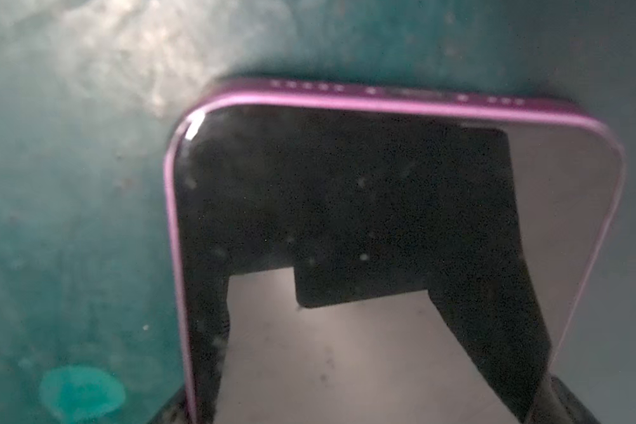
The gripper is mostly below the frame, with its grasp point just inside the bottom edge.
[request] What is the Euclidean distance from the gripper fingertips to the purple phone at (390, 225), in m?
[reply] About 0.048 meters.
